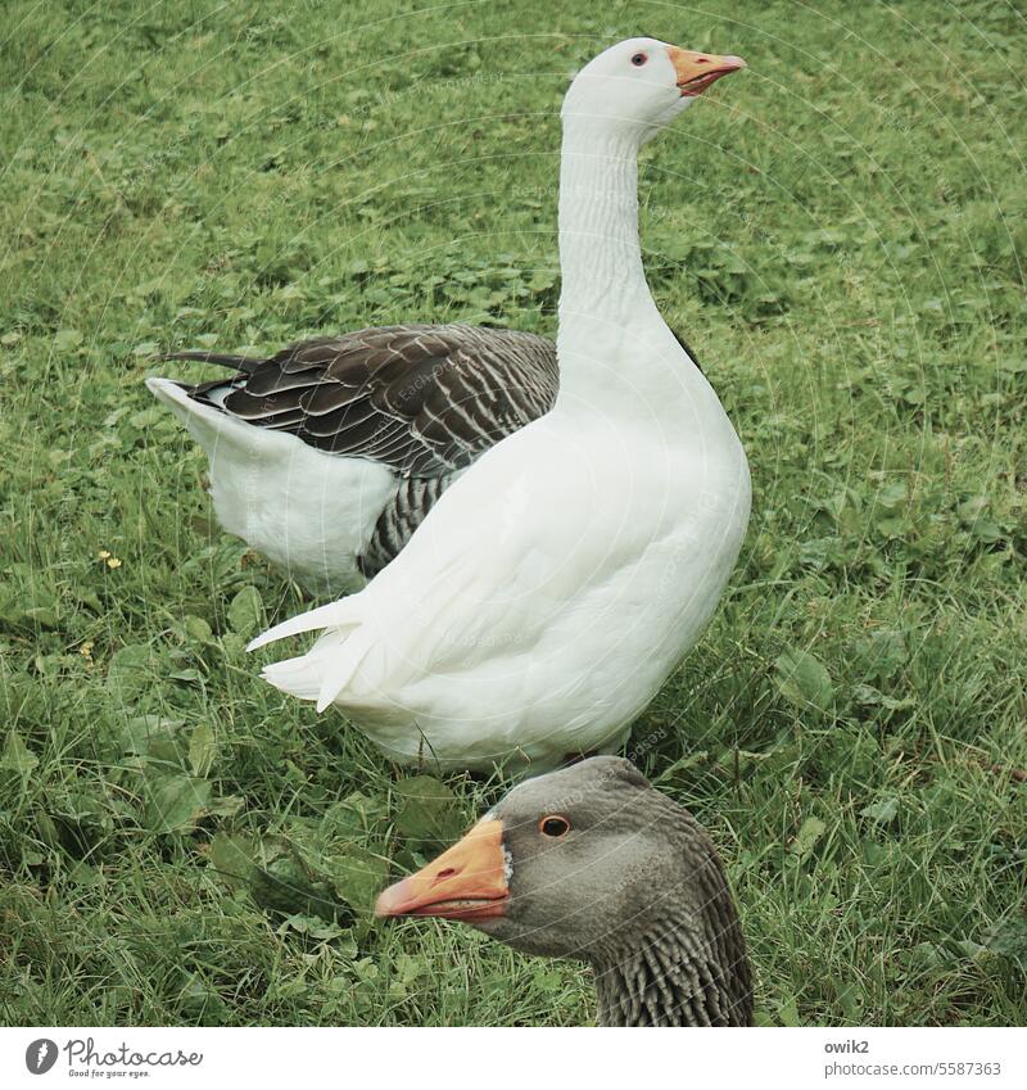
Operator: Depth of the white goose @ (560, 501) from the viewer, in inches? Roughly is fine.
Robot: 79in
